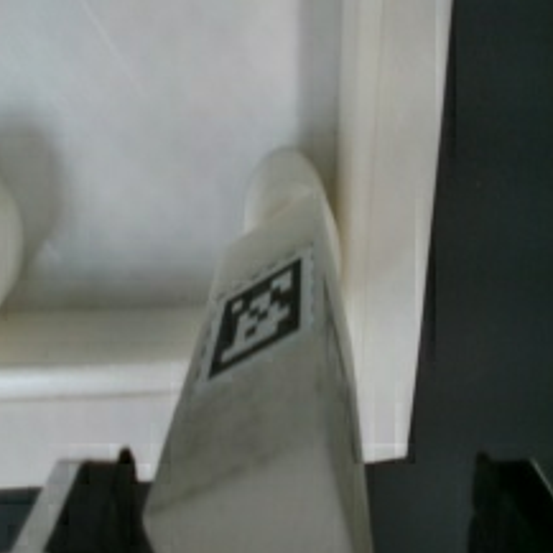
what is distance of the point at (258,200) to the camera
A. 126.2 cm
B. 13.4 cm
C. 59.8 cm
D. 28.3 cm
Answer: B
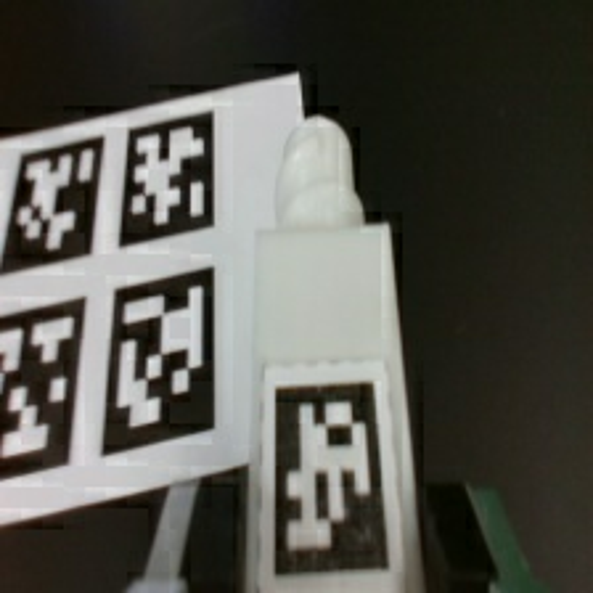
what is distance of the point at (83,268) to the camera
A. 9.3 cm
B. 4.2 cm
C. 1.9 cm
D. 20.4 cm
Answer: D
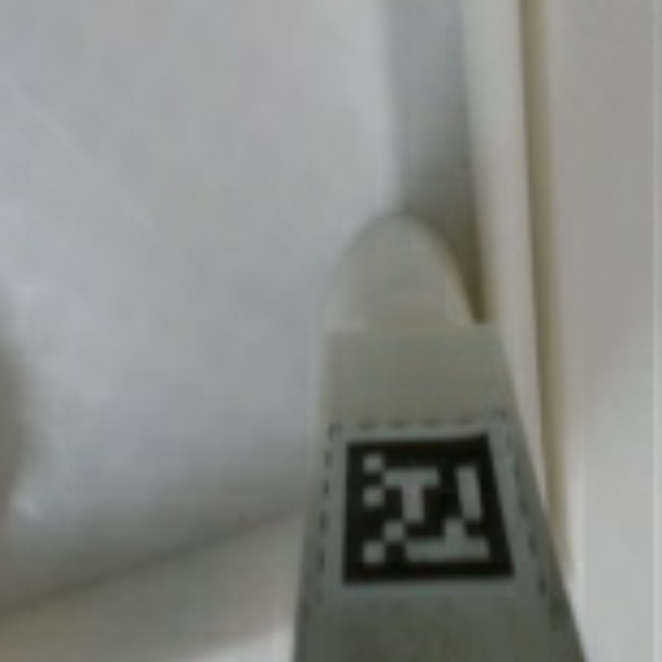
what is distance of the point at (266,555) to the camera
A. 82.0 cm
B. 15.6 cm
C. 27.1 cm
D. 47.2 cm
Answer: B
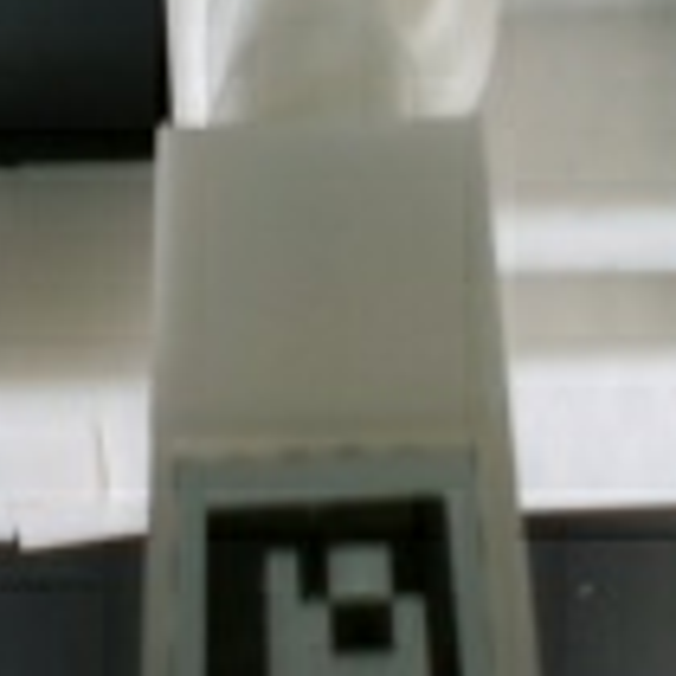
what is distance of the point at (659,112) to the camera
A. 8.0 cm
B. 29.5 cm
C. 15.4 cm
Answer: C
